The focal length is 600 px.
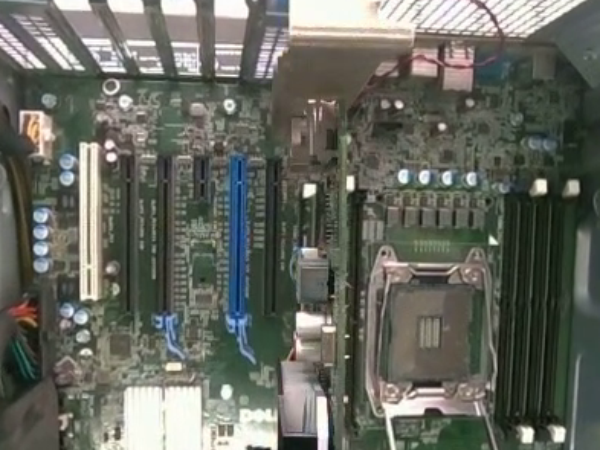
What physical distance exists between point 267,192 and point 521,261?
0.16 m

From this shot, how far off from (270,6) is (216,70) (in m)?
0.09

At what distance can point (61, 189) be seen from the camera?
1.092ft

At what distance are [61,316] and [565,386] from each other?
0.31 meters

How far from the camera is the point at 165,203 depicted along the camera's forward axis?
1.120 feet

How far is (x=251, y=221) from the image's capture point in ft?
1.14

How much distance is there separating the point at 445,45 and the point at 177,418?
0.26m

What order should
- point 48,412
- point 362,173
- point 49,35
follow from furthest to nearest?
1. point 362,173
2. point 48,412
3. point 49,35

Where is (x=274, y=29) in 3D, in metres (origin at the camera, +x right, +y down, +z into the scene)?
(-0.011, -0.082, 0.264)

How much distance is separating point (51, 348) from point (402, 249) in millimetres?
208

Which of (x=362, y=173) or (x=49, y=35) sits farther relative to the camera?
(x=362, y=173)

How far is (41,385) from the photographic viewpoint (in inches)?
11.39

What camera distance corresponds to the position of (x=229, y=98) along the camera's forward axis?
349mm

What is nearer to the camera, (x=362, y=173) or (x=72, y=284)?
(x=72, y=284)

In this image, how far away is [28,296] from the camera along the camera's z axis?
0.31m

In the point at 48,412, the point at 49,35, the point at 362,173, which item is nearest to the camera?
the point at 49,35

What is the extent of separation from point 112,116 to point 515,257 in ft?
0.82

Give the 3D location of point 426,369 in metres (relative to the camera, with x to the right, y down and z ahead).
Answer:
(0.076, 0.087, 0.357)

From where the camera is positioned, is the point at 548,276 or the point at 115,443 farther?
the point at 548,276

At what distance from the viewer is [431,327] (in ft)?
1.18

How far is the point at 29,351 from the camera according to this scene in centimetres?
29.9

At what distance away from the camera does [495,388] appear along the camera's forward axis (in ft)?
1.19

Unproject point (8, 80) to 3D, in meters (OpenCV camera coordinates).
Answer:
(-0.155, -0.077, 0.320)
